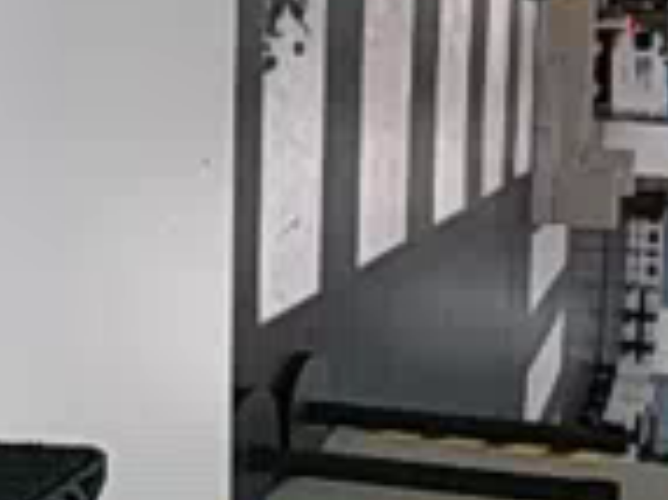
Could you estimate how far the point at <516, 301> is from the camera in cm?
I'd say 613 centimetres.

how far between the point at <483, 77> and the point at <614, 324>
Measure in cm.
Around 829 centimetres, point to point.

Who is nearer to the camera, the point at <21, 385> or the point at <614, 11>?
The point at <21, 385> is closest.

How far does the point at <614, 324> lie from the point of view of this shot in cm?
It's about 1237 centimetres away.

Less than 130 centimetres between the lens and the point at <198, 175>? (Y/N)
Y

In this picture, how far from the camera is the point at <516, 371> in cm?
The depth is 632 centimetres.

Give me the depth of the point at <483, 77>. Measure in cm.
The camera is 475 centimetres from the point at <483, 77>.

